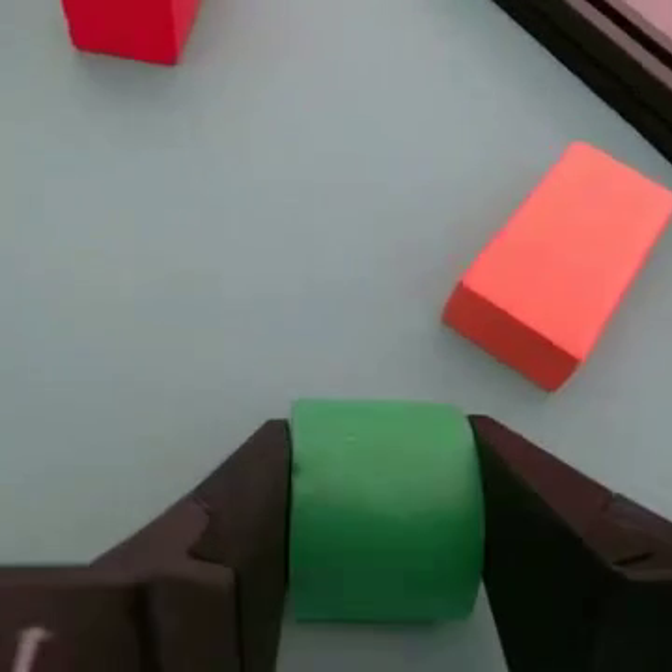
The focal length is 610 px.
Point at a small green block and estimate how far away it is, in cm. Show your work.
Position in the image: (387, 504)
Edges: (387, 402), (387, 622)
Apparent span = 622 - 402 = 220 px
Physical span ≈ 3.6 cm
Distance from the camera = focal length * physical span / apparent span = 610 * 3.6 / 220 = 10.0 cm
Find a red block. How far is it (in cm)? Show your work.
Position in the image: (560, 262)
Edges: (505, 227), (620, 297)
Apparent span = sqrt((620 - 505)^2 + (297 - 227)^2) = 135 px
Physical span ≈ 2.8 cm
Distance from the camera = focal length * physical span / apparent span = 610 * 2.8 / 135 = 12.7 cm
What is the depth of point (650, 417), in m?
0.130
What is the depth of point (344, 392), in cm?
12.4
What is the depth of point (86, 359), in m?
0.121
